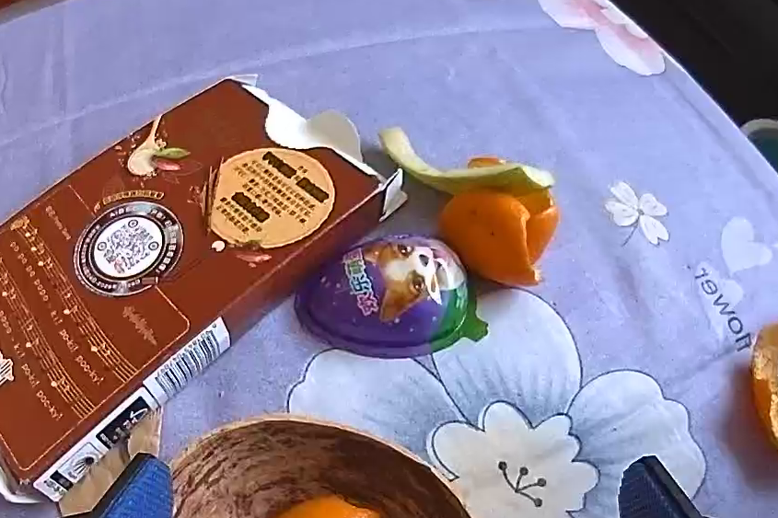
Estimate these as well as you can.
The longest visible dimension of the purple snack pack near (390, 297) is 6 cm.
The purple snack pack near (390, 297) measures 5 cm across.
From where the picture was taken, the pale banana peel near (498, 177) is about 22 cm away.
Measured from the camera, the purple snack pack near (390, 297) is 20 cm away.
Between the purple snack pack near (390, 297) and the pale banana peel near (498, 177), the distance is 7 cm.
